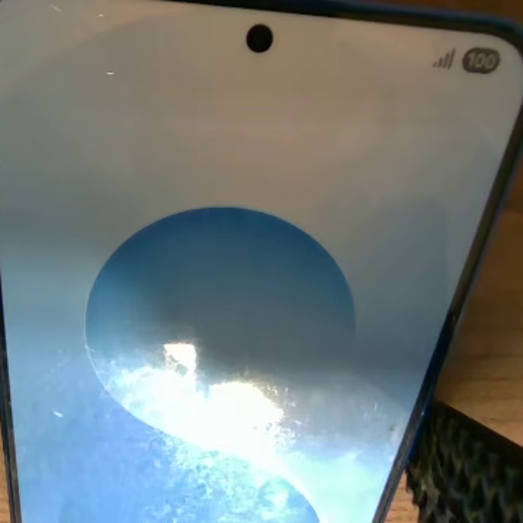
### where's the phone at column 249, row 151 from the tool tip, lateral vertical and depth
right 0.009 m; up 0.057 m; back 0.002 m

